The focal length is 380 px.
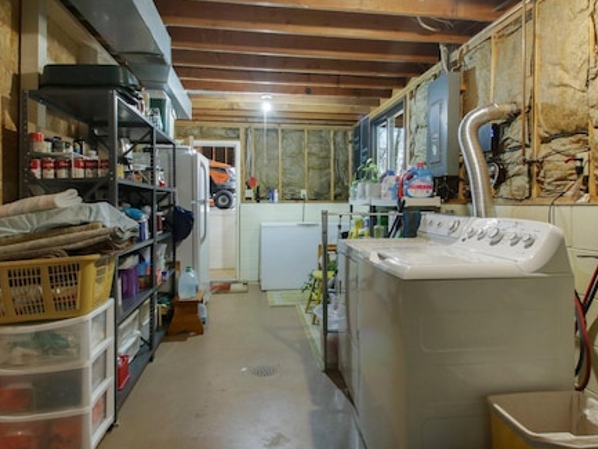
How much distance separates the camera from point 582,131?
5.74 feet

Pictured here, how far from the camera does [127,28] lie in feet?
6.94

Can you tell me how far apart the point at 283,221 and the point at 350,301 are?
3632 mm

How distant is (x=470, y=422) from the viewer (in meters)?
1.32

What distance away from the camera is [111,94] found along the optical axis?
211 cm

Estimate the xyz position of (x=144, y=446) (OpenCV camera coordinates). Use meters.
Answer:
(-0.76, 1.10, 1.94)

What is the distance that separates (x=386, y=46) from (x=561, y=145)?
1.82 metres

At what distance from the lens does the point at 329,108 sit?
503cm

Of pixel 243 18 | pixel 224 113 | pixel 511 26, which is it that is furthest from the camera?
pixel 224 113

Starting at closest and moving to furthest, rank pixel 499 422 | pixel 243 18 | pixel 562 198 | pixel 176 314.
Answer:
pixel 499 422 < pixel 562 198 < pixel 243 18 < pixel 176 314

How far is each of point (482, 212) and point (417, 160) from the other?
4.87 ft

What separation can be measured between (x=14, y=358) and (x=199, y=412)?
3.27 ft

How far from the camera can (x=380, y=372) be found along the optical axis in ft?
5.03

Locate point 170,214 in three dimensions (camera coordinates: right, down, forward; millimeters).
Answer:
(-1197, -94, 3614)

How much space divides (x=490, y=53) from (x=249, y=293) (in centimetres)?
393

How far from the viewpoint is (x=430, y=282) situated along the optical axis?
51.6 inches

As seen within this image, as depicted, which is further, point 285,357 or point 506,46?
point 285,357

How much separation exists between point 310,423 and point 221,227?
3.98 m

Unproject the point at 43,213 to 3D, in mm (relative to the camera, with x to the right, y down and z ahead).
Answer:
(-1187, -53, 1821)

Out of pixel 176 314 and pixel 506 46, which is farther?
pixel 176 314

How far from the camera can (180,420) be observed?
7.11 ft

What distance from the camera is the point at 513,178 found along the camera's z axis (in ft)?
7.43
